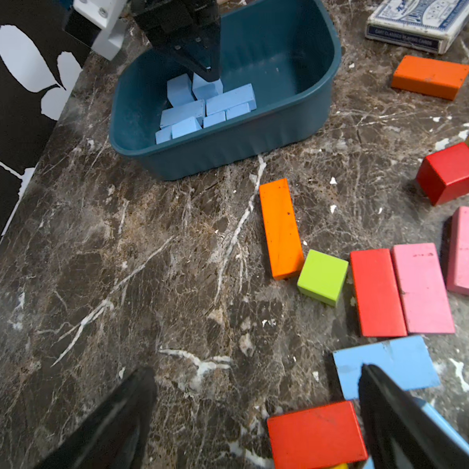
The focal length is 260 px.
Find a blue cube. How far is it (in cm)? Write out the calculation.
Position in the image: (208, 90)
Endpoints: (192, 85), (222, 92)
Span in the image = √((222 − 192)² + (92 − 85)²) = 31 px
Real span ≈ 3.7 cm
Distance from the camera = focal length × real span ÷ span in the image = 260 × 3.7 ÷ 31 = 31.0 cm
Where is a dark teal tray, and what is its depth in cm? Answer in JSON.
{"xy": [280, 41], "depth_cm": 33.0}
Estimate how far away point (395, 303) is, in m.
0.189
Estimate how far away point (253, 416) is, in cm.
19.9
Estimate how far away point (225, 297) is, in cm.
24.3
